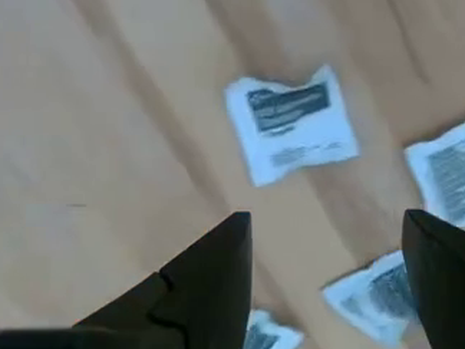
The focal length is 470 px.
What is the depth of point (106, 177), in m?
0.215
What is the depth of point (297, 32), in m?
0.201
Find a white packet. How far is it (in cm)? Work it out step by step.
Location: (293, 127)
Edges: (238, 136), (342, 103)
Size in pixels = sqrt((342 - 238)^2 + (136 - 103)^2) = 109 px
Physical size: about 5.0 cm
Distance = focal length * physical size / size in pixels = 470 * 5.0 / 109 = 21.6 cm
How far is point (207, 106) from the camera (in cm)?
20.8
